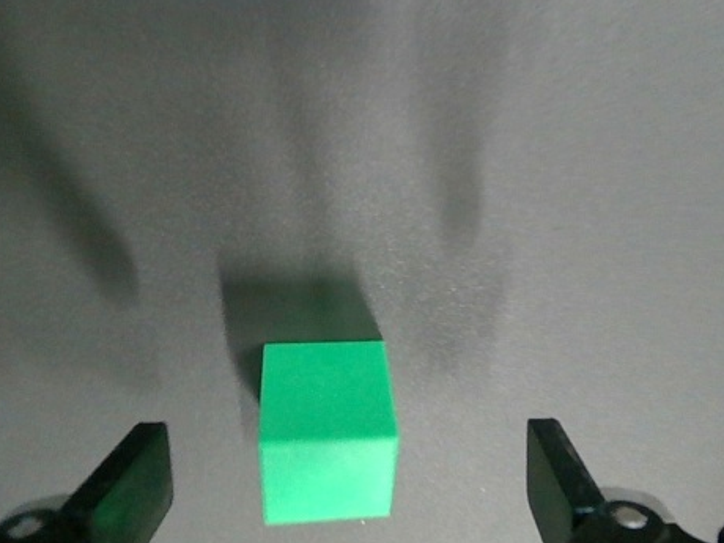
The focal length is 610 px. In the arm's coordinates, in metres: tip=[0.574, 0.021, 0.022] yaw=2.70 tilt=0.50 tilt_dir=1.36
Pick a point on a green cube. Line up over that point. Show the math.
Green cube: pixel (329, 424)
Spot straight below the gripper: (350, 460)
Gap right in the image ≈ -0.005 m
Gap up in the image ≈ 0.018 m
Image right, in the arm's axes = (cos(yaw), sin(yaw)) = (cos(2.70), sin(2.70)) = (-0.904, 0.427)
Image up, in the arm's axes = (-sin(yaw), cos(yaw)) = (-0.427, -0.904)
Move = gap right × image right + gap up × image up = -0.005 × (-0.904, 0.427) + 0.018 × (-0.427, -0.904) = (-0.003, -0.018) m
Target = tip + move = (0.574, 0.021) + (-0.003, -0.018) = (0.571, 0.003) m
Length of the move = √((-0.003)² + (-0.018)²) = 0.018 m
Lined up before the move (within 0.02 m)? 0.018 < 0.02, so yes
